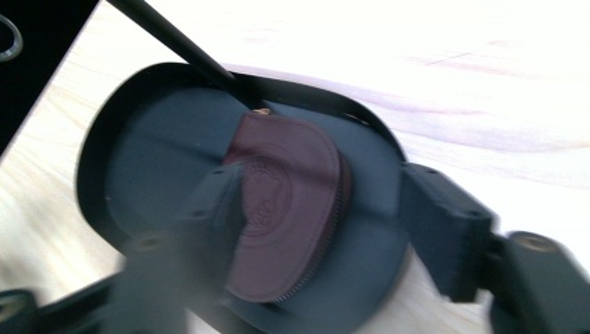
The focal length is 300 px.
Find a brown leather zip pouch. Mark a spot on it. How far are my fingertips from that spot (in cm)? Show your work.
Where the fingertips would meet: pixel (318, 190), depth ≈ 11.2 cm
Brown leather zip pouch: pixel (295, 184), depth ≈ 17.1 cm
Ahead = object depth - fingertip depth = 17.1 - 11.2 = 5.9 cm
Right of the fingertips ≈ -0.8 cm
Down from the fingertips ≈ 0.1 cm
Straight-line distance = sqrt(ahead^2 + right^2 + down^2) = sqrt(5.9^2 + (-0.8)^2 + 0.1^2) = 6.0 cm
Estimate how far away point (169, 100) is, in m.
0.292
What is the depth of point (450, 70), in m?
0.187
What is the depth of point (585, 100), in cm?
15.3
